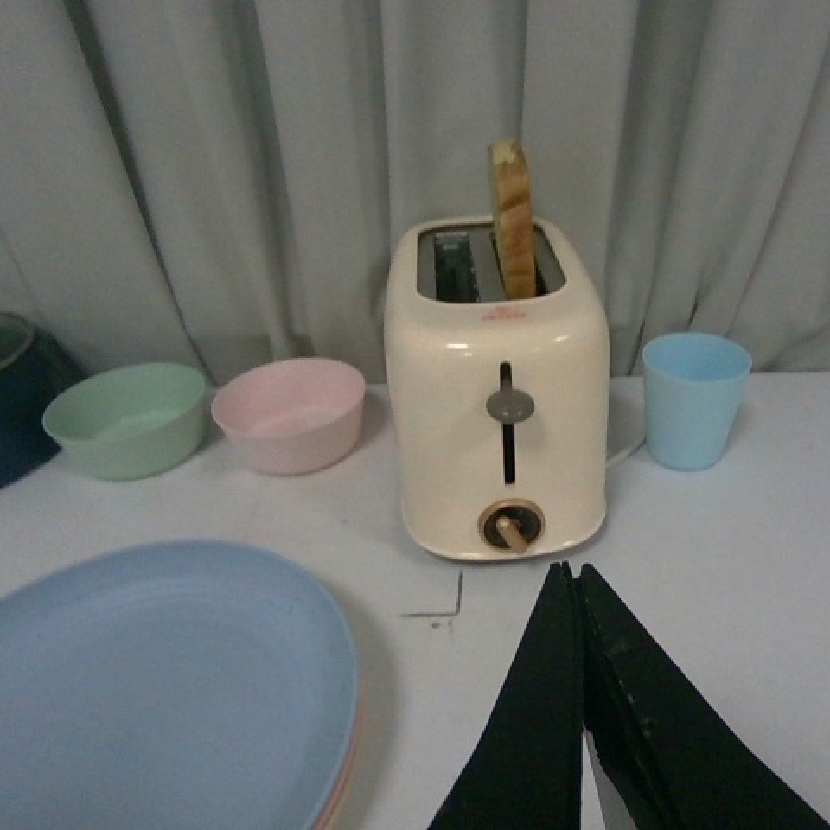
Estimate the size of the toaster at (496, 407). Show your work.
Real size ~ 20.8 cm
Opposite edges: (496, 248), (496, 559)
Size in pixels = 559 - 248 = 311 px
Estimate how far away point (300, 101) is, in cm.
47.0
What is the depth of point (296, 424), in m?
0.586
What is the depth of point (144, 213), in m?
0.549
